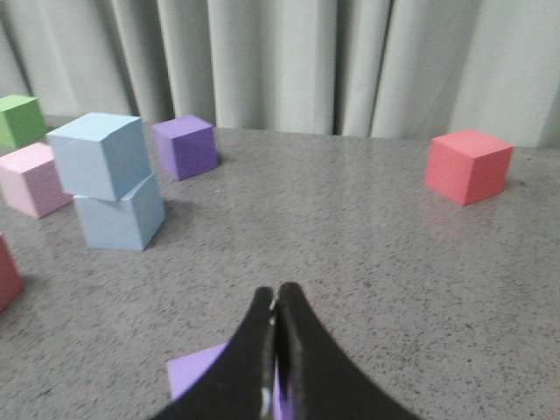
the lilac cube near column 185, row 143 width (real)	77 mm
